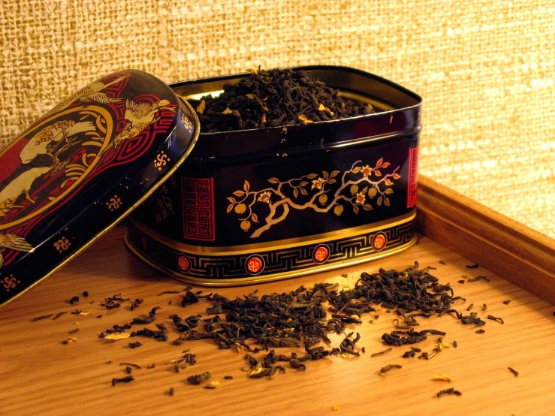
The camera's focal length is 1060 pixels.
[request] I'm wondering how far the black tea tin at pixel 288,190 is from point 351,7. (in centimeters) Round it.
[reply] 15cm
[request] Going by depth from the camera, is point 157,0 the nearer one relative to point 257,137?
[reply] nope
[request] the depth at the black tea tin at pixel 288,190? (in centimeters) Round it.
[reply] 41cm
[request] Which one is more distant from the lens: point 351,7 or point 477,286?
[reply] point 351,7
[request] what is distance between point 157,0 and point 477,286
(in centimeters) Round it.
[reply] 20cm
